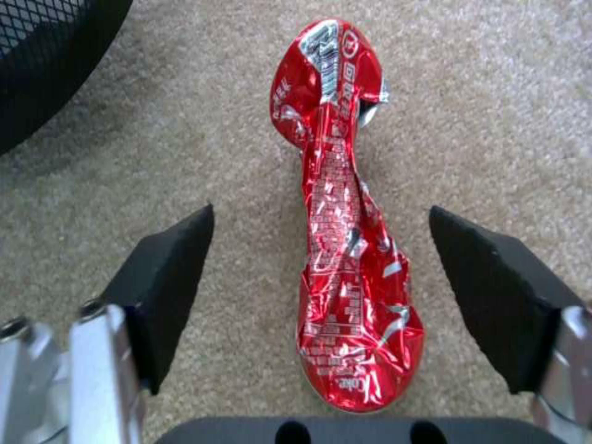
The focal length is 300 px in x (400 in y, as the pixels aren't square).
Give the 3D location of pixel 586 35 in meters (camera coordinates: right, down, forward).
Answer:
(0.177, -0.085, 0.179)

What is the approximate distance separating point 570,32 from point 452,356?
0.574 ft

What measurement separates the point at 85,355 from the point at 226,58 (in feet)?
0.541

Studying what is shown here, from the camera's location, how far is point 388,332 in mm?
113

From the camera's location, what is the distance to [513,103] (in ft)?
0.545

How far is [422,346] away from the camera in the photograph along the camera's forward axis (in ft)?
0.375

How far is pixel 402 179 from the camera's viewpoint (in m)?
0.155

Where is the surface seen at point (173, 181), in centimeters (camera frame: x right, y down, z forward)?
(-6.8, -1.7, 16.6)

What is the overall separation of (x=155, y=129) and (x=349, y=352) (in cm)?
14.8

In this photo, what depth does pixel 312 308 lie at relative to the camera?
0.370ft

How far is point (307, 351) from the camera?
11.2 centimetres

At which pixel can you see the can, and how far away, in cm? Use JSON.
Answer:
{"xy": [345, 246], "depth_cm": 11.7}

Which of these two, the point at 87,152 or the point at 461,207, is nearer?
the point at 461,207

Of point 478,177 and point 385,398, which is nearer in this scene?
point 385,398

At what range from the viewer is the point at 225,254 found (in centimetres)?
14.9

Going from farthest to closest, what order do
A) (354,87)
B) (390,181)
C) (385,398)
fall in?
(390,181) → (354,87) → (385,398)

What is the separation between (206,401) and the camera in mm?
127

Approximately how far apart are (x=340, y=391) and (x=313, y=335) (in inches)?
0.70
